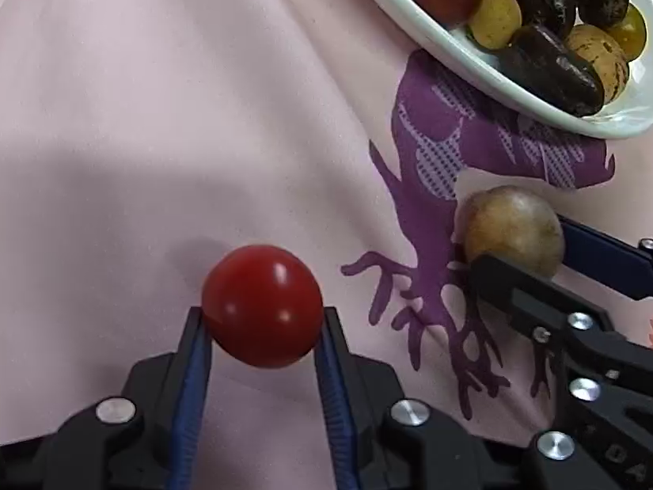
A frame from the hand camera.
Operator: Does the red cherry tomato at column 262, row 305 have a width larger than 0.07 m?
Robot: no
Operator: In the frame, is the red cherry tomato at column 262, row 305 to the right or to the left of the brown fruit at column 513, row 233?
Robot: left
